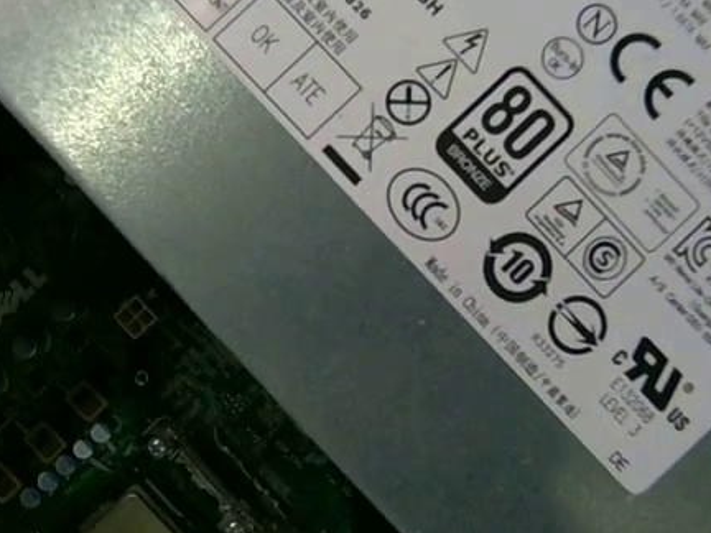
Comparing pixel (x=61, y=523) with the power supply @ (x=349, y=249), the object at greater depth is pixel (x=61, y=523).
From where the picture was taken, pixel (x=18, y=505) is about 20.5 centimeters away.
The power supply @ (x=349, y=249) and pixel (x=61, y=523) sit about 18.7 centimeters from each other.
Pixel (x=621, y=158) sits 6.7 centimeters from the camera.
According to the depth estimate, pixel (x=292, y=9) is 6.5 centimeters from the camera.
